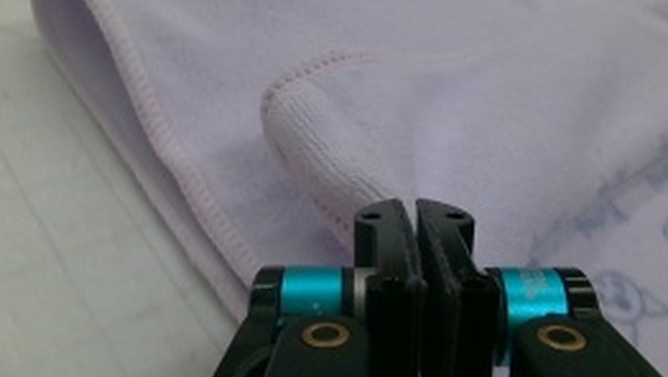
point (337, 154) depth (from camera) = 121 mm.
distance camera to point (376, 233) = 91 mm.
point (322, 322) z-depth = 73 mm.
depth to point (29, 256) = 131 mm.
